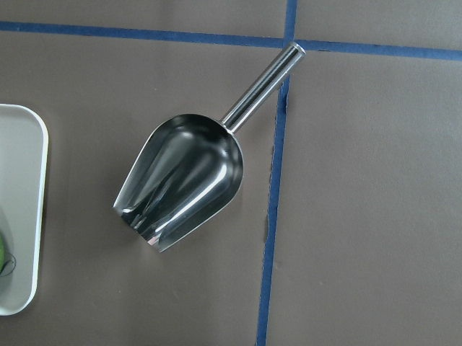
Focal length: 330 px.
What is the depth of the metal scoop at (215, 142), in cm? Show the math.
Physical size ≈ 24.1 cm
Endpoints: (131, 227), (303, 55)
Size in the image = √((303 − 131)² + (227 − 55)²) = 243 px
Depth = focal length × physical size ÷ size in the image = 330 × 24.1 ÷ 243 = 32.7 cm
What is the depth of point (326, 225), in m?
0.357
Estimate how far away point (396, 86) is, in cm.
35.0
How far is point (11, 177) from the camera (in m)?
0.366
